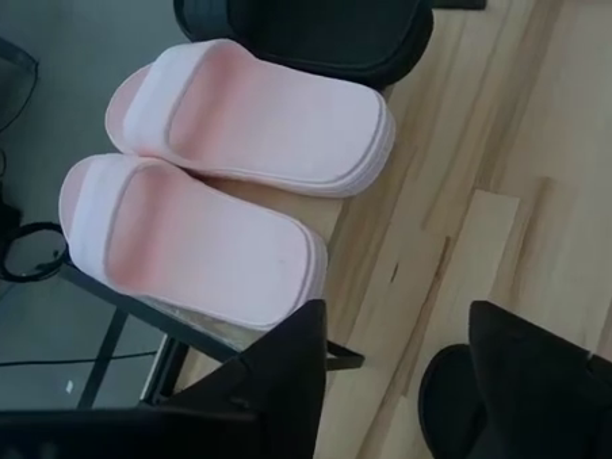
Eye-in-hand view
Query: Suppose the photo is turned upside down. Does the strap at (156, 102) end up nearer the top than the pale pink slide at (180, 244)?
[A] yes [B] no
Result: B
Query: The strap at (156, 102) would end up on which side, right or left, if the picture were turned through 180°?
[A] right [B] left
Result: A
Query: Does moving the pale pink slide at (180, 244) to the image centre require decreasing its x-coordinate?
[A] yes [B] no
Result: B
